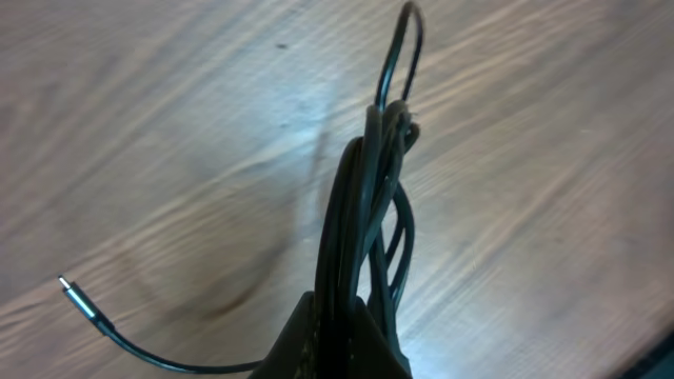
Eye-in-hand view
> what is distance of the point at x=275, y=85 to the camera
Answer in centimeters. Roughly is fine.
28
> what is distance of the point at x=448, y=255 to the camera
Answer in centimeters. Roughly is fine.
31
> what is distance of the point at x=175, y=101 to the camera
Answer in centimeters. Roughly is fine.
27
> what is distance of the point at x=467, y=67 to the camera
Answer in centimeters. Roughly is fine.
31
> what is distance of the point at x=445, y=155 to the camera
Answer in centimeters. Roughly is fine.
30
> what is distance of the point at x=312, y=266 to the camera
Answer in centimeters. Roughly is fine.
29
